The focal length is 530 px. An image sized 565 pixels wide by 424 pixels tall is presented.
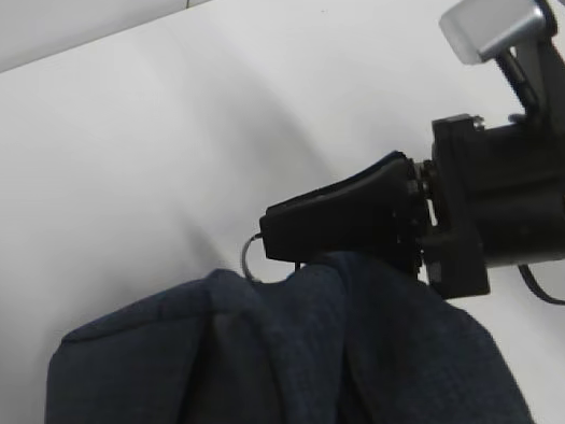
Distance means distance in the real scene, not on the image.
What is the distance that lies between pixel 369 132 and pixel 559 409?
0.276 metres

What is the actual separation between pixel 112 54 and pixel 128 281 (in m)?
0.192

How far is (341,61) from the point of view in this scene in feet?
1.697

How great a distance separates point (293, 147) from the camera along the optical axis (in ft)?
1.538

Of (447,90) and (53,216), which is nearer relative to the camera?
(53,216)

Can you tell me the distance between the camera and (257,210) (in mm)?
436

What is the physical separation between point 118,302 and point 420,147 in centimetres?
30.6

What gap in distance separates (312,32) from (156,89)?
17.1 centimetres

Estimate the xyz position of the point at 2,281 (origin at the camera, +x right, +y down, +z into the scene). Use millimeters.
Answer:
(-189, 47, 359)

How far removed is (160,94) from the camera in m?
0.444

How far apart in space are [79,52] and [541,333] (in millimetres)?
453

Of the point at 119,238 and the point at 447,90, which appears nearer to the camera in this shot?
the point at 119,238

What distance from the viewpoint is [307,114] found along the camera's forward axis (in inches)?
19.12

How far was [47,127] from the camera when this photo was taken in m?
0.404

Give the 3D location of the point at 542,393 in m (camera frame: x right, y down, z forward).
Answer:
(0.209, 0.145, 0.441)

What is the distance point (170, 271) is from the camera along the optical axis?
0.397m

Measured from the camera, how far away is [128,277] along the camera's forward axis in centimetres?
38.6

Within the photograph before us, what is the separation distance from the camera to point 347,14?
0.536 meters

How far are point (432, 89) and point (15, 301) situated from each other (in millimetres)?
419

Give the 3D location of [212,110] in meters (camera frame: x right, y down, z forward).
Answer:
(-0.061, -0.089, 0.456)
